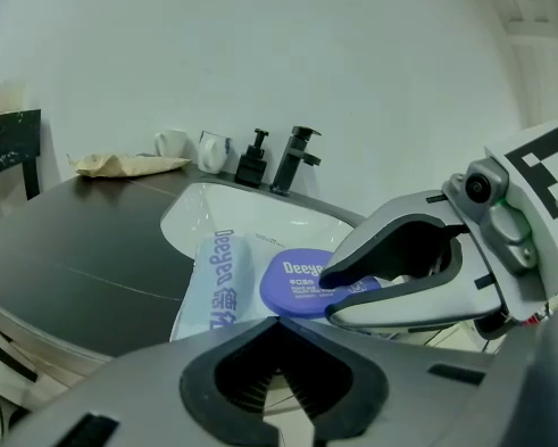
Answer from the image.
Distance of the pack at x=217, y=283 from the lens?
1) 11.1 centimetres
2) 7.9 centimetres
1
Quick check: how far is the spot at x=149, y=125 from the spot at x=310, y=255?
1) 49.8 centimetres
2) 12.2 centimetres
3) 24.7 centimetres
1
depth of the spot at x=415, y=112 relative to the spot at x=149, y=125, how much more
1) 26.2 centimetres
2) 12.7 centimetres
2
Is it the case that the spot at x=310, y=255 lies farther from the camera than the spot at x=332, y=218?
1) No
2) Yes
1
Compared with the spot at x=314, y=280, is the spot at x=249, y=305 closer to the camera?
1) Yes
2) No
1
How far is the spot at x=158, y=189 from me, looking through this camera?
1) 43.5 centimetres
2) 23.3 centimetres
2
